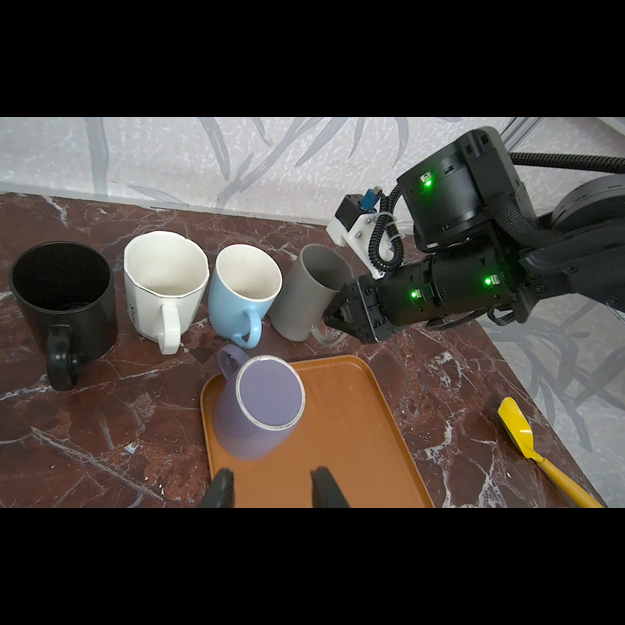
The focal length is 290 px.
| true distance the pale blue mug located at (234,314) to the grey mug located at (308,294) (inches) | 3.7 |
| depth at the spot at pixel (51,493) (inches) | 8.9 |
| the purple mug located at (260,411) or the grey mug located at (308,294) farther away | grey mug |
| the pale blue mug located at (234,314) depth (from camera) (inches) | 13.2 |
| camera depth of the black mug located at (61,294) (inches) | 11.6 |
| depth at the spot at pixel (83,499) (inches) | 9.3 |
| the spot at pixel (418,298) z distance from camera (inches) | 11.1 |
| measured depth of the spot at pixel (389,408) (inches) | 17.7 |
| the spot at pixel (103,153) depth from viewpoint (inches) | 16.2 |
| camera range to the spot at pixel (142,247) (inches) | 11.4 |
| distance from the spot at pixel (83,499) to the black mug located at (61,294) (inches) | 7.9 |
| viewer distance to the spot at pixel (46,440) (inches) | 9.6 |
